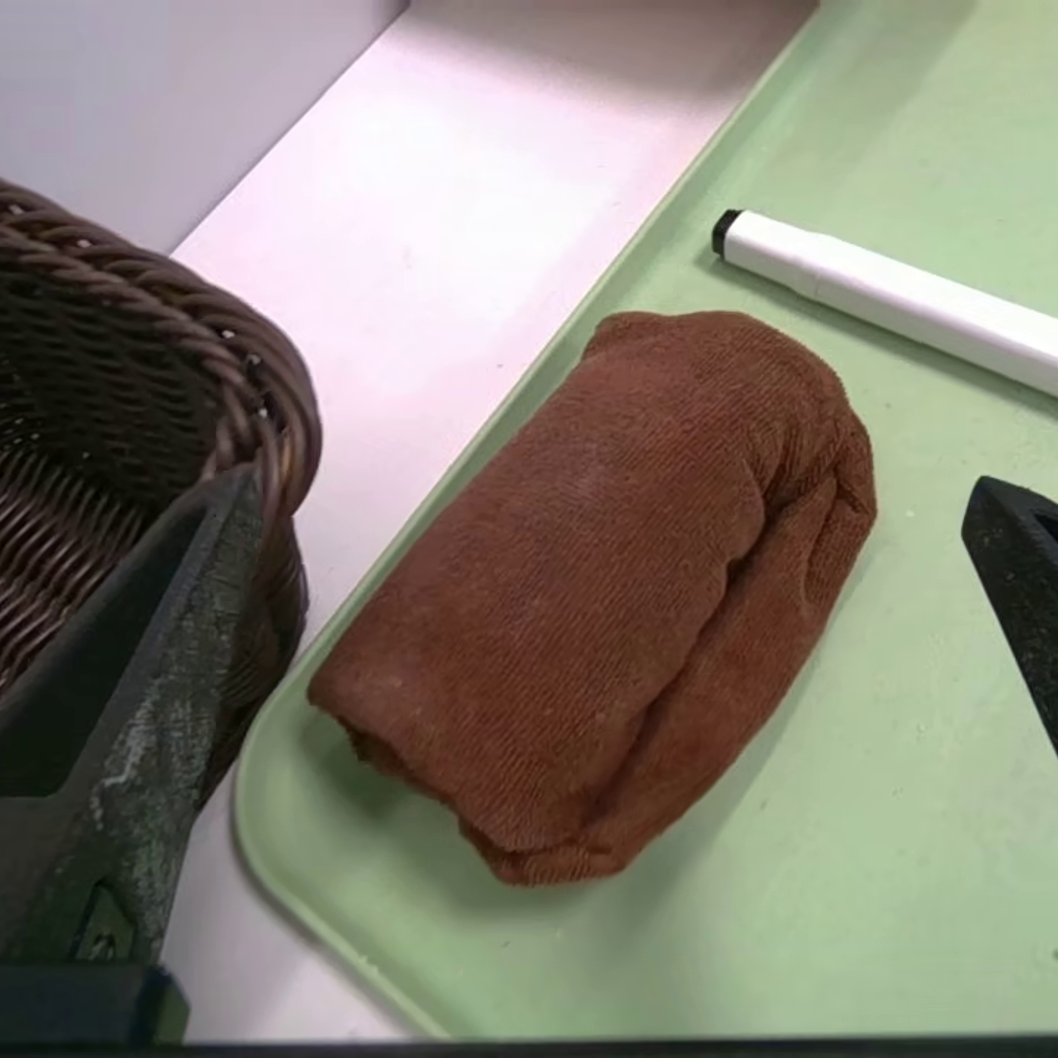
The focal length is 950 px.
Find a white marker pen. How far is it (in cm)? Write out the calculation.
Position in the image: (1032, 347)
Edge pixels: (988, 370), (1011, 303)
Size in pixels = √((1011 − 988)² + (370 − 303)²) = 71 px
Real size ≈ 1.7 cm
Depth = focal length × real size / size in pixels = 950 × 1.7 / 71 = 22.7 cm
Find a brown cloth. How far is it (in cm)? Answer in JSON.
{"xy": [562, 666], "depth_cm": 18.0}
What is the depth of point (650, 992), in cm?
20.3
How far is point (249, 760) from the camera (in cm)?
23.5
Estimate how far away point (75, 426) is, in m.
0.273
